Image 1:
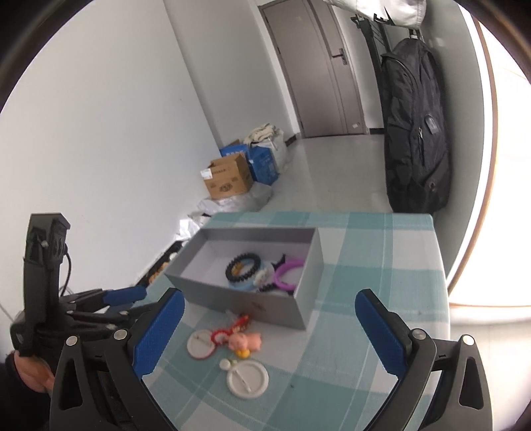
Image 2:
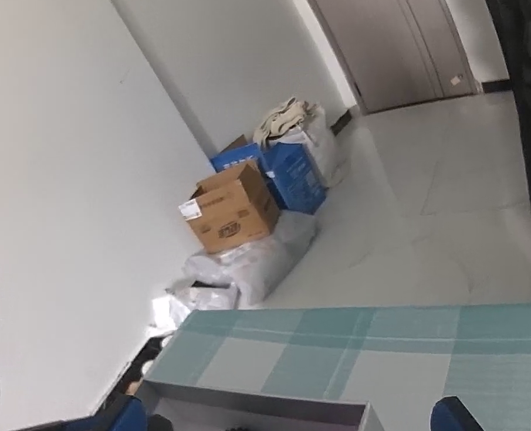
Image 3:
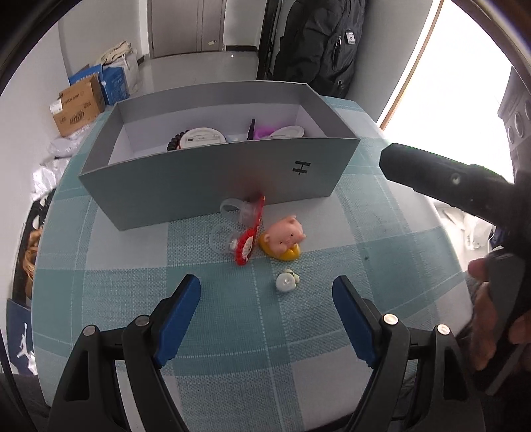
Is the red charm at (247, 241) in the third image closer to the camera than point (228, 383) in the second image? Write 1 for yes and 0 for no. 1
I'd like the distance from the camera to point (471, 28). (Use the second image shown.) 1.749 m
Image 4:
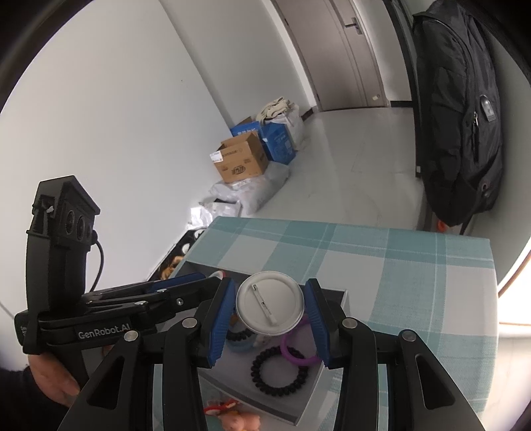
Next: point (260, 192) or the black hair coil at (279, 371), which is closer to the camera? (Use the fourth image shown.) the black hair coil at (279, 371)
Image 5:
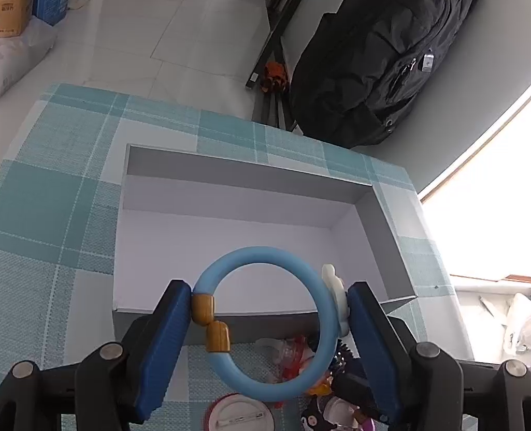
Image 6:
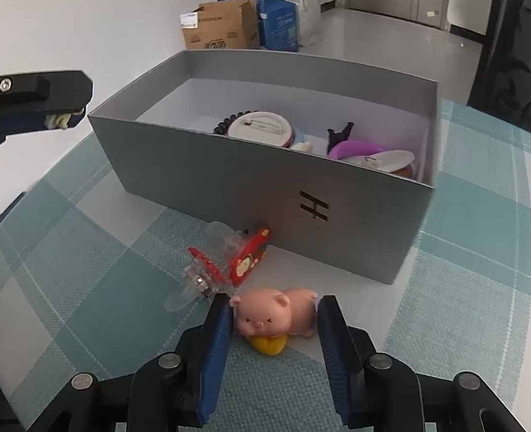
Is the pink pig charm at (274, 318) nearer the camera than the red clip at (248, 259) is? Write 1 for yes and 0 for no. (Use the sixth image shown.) 1
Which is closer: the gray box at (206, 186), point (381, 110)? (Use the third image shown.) the gray box at (206, 186)
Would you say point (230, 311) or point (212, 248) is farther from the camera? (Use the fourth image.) point (212, 248)
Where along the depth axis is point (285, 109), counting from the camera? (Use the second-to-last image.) 1.071 m
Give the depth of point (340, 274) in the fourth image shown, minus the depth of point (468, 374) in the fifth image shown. 0.145 m
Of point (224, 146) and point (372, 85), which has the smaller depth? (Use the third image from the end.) point (224, 146)
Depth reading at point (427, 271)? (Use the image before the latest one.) 0.312 m
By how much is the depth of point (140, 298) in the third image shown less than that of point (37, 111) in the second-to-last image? 0.105 m
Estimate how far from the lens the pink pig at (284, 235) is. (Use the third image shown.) 0.125 m
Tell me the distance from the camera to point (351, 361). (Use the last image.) 0.077 m
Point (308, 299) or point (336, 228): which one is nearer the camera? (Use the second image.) point (308, 299)
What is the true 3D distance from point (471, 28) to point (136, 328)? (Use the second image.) 2.367 m
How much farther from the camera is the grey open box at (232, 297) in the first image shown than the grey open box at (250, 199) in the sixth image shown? 0.065 m
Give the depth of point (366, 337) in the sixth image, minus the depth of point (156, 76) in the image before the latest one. -0.900 m
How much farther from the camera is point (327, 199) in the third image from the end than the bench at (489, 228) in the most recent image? 0.841 m
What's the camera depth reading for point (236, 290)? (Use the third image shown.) 0.124 m
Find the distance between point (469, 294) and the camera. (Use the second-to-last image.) 1.041 m
